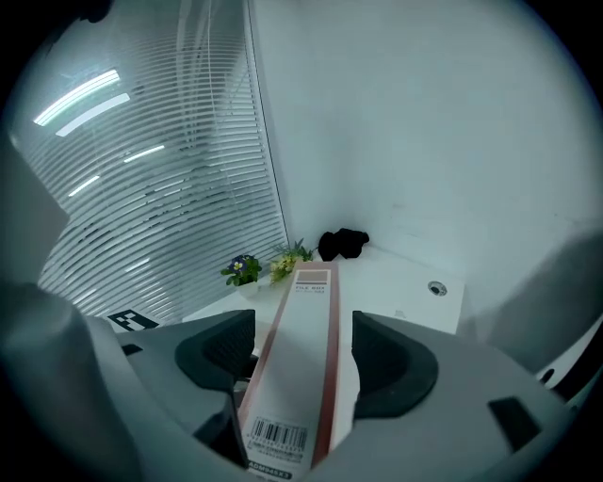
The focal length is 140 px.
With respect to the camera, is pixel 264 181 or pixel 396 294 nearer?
pixel 396 294

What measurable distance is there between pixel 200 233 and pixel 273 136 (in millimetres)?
415

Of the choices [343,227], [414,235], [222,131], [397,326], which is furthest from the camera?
[343,227]

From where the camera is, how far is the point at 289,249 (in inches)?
20.40

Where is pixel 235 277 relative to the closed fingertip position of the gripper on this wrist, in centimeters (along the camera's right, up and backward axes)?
(-20.7, -6.0, -31.0)

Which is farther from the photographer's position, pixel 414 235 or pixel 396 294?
pixel 414 235

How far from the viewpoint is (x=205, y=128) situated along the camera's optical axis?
0.33 meters

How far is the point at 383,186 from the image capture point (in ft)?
1.54

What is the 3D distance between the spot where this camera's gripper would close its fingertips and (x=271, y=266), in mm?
434

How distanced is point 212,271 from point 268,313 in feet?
0.84

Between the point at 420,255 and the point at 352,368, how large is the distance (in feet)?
1.49

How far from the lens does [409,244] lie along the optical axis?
0.47 m

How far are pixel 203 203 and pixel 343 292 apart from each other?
528mm

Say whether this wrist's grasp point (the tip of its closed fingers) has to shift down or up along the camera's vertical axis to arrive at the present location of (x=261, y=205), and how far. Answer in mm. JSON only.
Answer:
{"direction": "up", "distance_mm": 190}

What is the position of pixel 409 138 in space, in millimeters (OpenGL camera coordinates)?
(331, 321, -326)

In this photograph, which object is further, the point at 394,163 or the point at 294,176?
the point at 294,176

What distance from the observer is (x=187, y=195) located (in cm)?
35.9

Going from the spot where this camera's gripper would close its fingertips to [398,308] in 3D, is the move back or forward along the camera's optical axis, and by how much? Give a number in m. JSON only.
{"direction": "forward", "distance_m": 0.227}

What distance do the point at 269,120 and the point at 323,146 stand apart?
0.833 feet

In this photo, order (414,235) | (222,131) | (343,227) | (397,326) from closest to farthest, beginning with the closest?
(397,326), (222,131), (414,235), (343,227)

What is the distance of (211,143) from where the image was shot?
1.163 feet

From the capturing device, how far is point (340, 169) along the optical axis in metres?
0.58

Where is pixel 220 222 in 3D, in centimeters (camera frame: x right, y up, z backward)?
(-28.4, 6.4, -44.5)

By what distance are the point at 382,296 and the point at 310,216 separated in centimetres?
42.0

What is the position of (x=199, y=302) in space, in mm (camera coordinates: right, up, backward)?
(-391, -231, -444)

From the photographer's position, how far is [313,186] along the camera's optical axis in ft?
1.93

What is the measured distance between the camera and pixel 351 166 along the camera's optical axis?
0.53m
